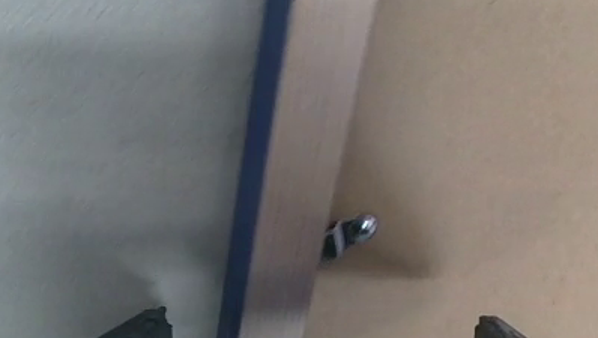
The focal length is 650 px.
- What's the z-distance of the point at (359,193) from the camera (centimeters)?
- Somewhere near 15.1cm.
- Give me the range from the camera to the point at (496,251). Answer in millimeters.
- It's about 171mm away.
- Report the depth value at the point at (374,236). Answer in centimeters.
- It's about 15.7cm away.
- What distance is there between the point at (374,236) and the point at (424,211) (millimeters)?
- It's about 14mm.
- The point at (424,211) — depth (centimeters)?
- 15.8cm from the camera.
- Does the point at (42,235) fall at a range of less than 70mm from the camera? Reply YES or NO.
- NO.
